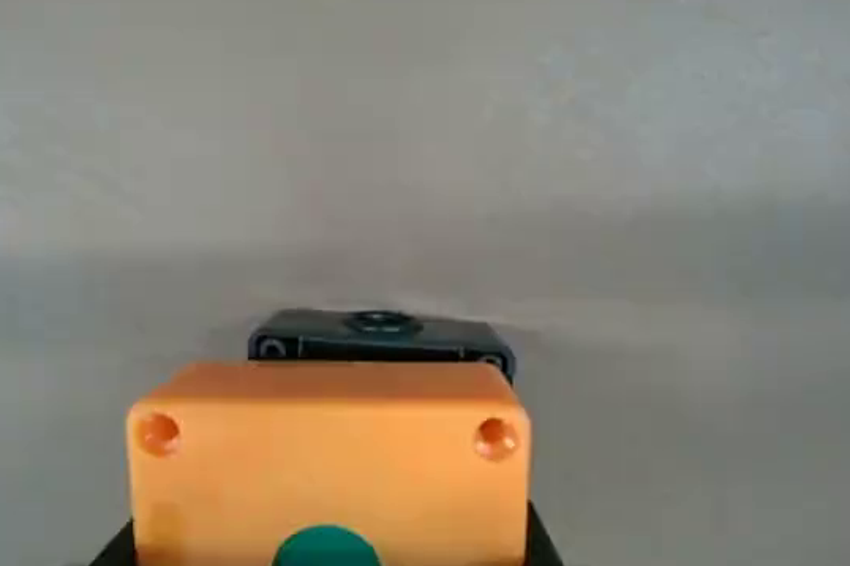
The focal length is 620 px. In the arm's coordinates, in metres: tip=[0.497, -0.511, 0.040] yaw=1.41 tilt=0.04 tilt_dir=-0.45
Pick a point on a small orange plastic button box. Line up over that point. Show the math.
Small orange plastic button box: at (329, 522)
Spot straight below the gripper: (343, 514)
Offset right in the picture: about 0.001 m
Offset up in the picture: about 0.018 m
Picture right, in the arm's axes = (cos(yaw), sin(yaw)) = (cos(1.41), sin(1.41)) = (0.160, 0.987)
Picture up, in the arm's axes = (-sin(yaw), cos(yaw)) = (-0.987, 0.160)
Move = offset right * picture right + offset up * picture up = 0.001 * (0.160, 0.987) + 0.018 * (-0.987, 0.160) = (-0.018, 0.004) m
New position = tip + move = (0.497, -0.511) + (-0.018, 0.004) = (0.479, -0.507) m
Distance to move = sqrt((-0.018)^2 + 0.004^2) = 0.018 m
Lined up before the move (within 0.02 m)? 0.018 < 0.02, so yes
